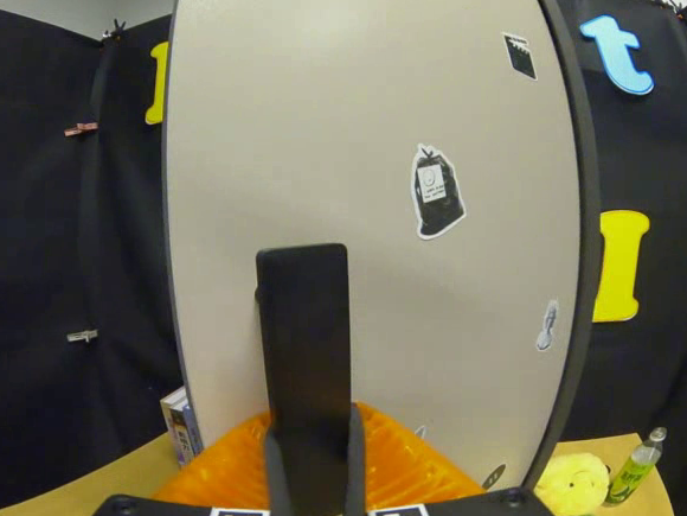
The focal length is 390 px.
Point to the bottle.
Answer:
[635, 470]

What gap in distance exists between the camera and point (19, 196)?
2.447ft

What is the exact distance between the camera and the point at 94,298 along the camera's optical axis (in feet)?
3.038

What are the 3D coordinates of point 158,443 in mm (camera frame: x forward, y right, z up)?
(742, -426, -507)

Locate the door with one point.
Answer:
(370,192)

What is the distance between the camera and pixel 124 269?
92.3 centimetres

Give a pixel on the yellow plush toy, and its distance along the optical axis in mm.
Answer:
[573,486], 481 mm

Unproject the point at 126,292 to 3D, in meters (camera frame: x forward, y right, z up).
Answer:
(0.925, -0.581, -0.112)

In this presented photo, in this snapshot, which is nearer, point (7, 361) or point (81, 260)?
point (7, 361)

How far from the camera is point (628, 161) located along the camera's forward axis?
2.289ft

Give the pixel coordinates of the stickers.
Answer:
[437,192]

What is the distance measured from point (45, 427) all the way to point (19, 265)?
1.721 ft

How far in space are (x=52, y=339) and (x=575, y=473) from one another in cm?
127.7

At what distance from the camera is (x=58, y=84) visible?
83.2 centimetres

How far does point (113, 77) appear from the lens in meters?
0.920

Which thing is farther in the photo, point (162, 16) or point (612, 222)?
point (162, 16)

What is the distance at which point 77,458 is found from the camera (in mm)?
799

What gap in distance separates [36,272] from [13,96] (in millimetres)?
579

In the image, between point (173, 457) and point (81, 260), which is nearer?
point (173, 457)

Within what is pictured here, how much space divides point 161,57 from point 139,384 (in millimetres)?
1088

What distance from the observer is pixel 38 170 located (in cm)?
79.9
